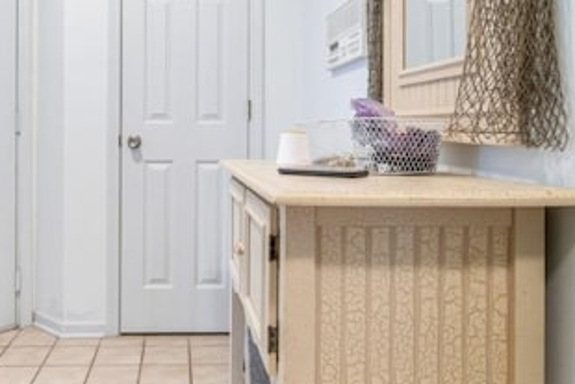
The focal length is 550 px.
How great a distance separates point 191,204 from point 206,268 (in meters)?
0.31

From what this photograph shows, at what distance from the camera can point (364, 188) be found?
90 centimetres

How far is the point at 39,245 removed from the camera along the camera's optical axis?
2.61 metres

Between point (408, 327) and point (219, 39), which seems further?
point (219, 39)

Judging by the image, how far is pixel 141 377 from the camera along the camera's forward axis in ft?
7.28

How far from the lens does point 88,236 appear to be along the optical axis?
8.32ft

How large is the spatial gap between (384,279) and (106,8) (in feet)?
6.74

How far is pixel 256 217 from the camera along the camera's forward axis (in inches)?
42.7

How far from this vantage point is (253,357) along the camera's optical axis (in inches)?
84.1

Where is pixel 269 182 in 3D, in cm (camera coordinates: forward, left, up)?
(96, 3, 2)

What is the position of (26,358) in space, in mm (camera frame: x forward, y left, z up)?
(2300, 1114, -712)

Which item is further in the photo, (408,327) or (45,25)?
(45,25)

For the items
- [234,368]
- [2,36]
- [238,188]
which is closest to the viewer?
[238,188]

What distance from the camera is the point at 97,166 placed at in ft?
8.21

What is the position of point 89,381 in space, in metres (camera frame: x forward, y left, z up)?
(2.15, 0.78, -0.73)

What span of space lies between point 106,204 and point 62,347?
0.66 m

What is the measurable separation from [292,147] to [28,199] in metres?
1.89

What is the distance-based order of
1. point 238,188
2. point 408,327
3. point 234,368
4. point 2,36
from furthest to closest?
point 2,36
point 234,368
point 238,188
point 408,327

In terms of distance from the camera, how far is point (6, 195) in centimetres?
248

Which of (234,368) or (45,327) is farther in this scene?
(45,327)

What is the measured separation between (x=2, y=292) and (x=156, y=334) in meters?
0.77

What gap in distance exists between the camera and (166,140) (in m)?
2.56

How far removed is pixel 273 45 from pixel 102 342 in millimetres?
1599
